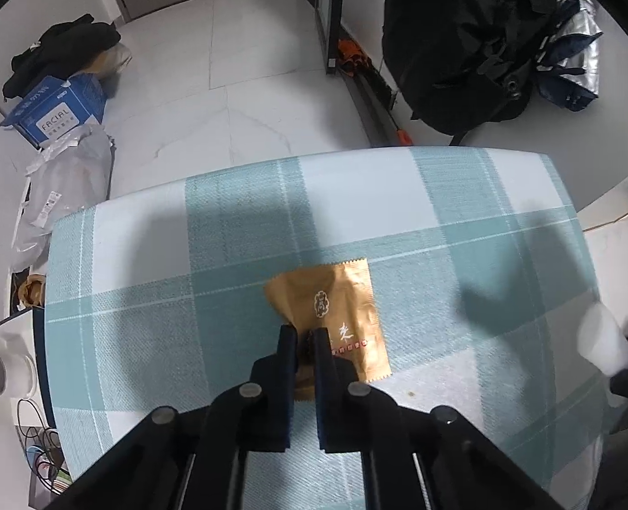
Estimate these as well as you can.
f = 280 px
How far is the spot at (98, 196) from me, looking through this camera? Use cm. The photo places the spot at (98, 196) at a depth of 54.2 centimeters.
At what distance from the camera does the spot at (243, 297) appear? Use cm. Seen from the camera, the spot at (243, 297) lies at a depth of 13.4 centimeters.
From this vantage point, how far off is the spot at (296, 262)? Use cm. Relative to the camera, the spot at (296, 262) sits at a depth of 14.0 centimeters.
